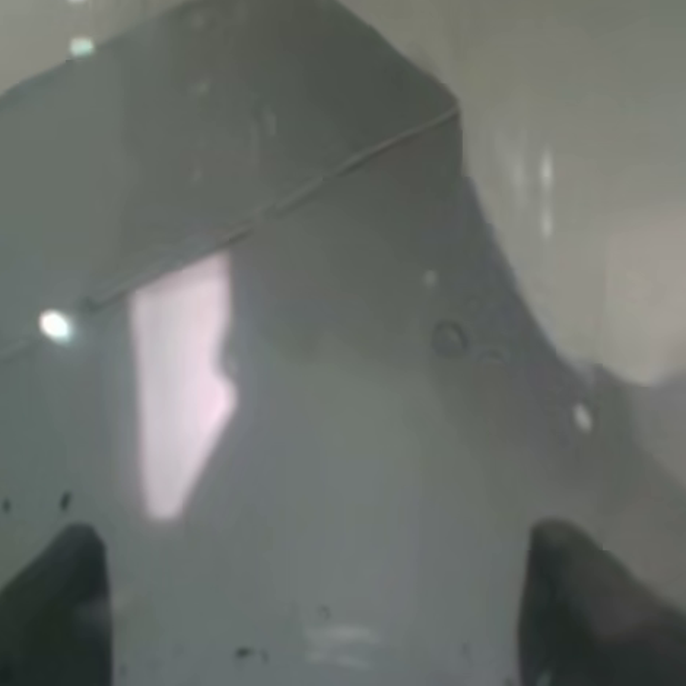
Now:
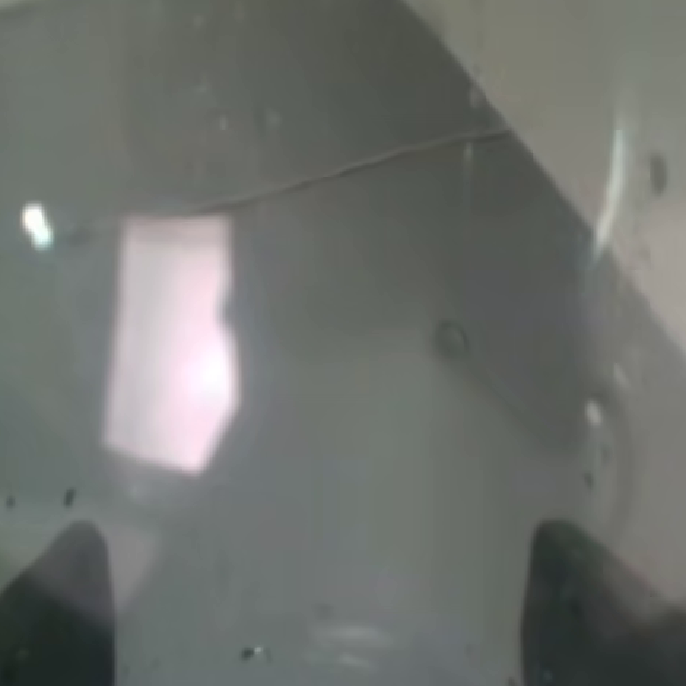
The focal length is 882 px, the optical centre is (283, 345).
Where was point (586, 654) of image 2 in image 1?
on the gripper
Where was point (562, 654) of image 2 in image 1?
on the gripper
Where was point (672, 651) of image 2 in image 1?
on the gripper
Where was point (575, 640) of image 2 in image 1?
on the gripper
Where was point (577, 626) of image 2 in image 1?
on the gripper
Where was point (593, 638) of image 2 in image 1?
on the gripper
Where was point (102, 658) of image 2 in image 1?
on the gripper
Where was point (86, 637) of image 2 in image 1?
on the gripper
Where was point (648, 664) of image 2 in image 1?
on the gripper
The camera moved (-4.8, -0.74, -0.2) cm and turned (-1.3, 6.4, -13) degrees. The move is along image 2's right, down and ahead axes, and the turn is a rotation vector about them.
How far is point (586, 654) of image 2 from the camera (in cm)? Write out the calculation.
Match in image 1: it moves with the camera, so can't triangulate
Depth ≈ 9.9 cm
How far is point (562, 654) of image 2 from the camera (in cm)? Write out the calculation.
Match in image 1: it moves with the camera, so can't triangulate
Depth ≈ 10.8 cm
